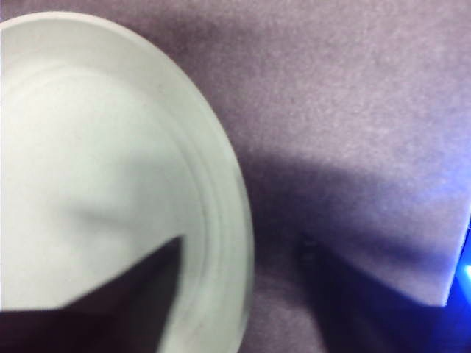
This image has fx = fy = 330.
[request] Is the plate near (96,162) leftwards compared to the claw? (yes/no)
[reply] yes
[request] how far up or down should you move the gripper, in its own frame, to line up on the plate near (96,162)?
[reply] up by 23 mm
